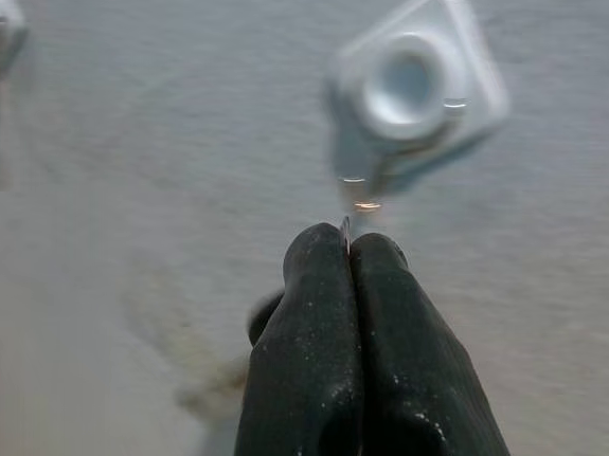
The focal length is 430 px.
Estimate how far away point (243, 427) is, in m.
0.056
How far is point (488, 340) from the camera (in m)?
0.138
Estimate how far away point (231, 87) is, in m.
0.162
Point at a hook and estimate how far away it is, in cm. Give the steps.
Position in the image: (419, 78)
Edges: (334, 137), (487, 45)
Apparent size = sqrt((487 - 334)^2 + (137 - 45)^2) = 179 px
Physical size ≈ 5.2 cm
Depth = focal length * physical size / apparent size = 430 * 5.2 / 179 = 12.5 cm
